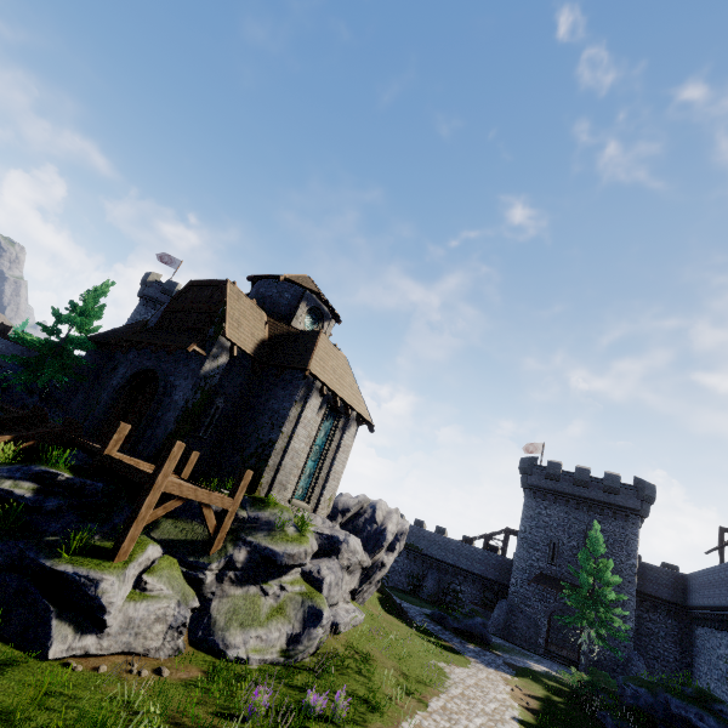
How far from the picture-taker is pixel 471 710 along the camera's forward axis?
1458cm

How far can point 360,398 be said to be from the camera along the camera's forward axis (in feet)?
74.3

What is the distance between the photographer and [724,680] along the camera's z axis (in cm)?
2460

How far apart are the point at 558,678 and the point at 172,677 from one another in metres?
27.5

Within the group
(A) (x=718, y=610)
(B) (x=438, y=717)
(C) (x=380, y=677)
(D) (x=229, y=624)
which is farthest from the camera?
(A) (x=718, y=610)

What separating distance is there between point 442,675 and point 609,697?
10808 millimetres

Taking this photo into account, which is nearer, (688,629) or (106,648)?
(106,648)

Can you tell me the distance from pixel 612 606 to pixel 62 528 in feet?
135

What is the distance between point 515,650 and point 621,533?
1471cm

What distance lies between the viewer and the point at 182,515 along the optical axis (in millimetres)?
13362

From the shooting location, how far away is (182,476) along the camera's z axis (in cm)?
1458

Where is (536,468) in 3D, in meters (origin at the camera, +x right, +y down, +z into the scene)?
(18.19, 11.13, 41.08)

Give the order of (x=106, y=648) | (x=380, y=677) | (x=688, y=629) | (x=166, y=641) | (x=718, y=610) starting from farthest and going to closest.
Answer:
(x=688, y=629), (x=718, y=610), (x=380, y=677), (x=166, y=641), (x=106, y=648)

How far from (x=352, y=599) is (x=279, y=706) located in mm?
11253

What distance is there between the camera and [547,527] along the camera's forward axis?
38656mm

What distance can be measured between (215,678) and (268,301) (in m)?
17.4

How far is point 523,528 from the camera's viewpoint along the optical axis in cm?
3950

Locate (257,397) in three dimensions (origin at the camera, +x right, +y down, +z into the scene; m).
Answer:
(-5.11, 1.62, 18.60)

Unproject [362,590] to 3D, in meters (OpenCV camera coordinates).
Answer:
(-0.12, 11.66, 20.06)

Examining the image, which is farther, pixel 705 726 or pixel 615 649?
pixel 615 649

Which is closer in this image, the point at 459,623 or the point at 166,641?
the point at 166,641

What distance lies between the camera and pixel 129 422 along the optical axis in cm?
1874

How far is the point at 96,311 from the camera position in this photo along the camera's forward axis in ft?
83.0
